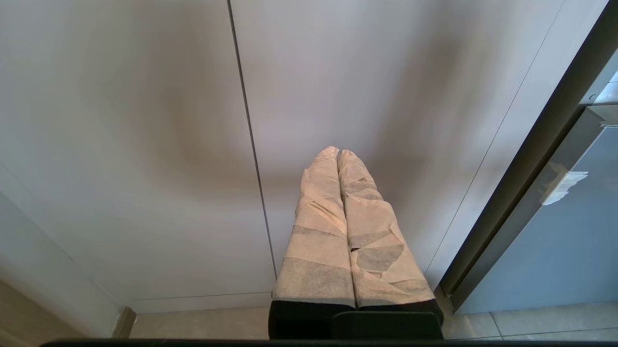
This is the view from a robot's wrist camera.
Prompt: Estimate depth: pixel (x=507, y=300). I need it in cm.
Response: 97.5 cm

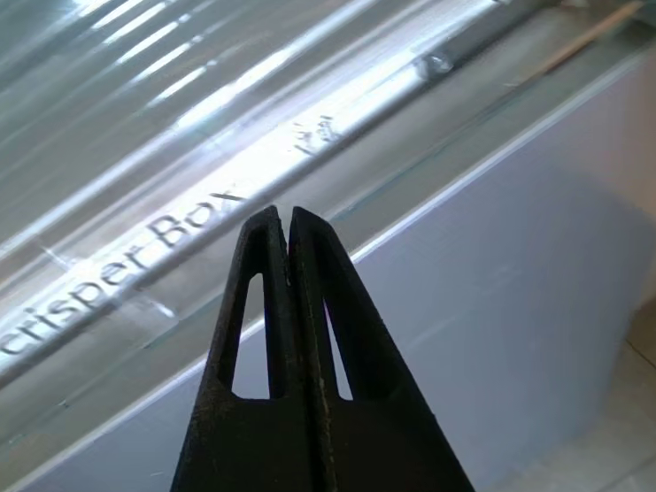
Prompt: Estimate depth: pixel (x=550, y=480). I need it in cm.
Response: 89.2 cm

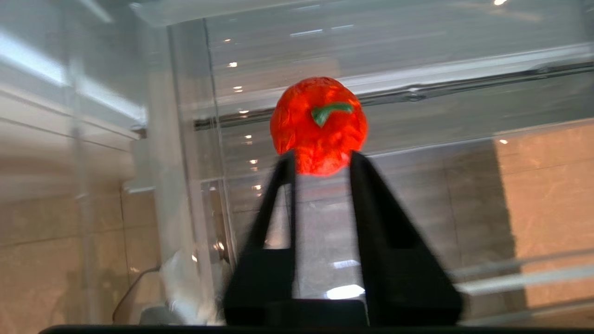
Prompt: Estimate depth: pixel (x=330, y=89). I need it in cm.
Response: 21.1 cm

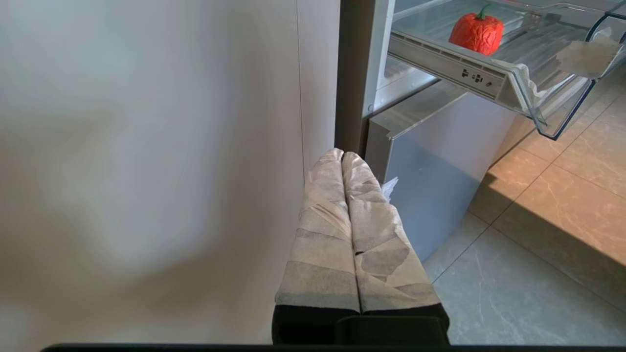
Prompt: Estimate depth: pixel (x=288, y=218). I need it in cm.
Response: 54.0 cm

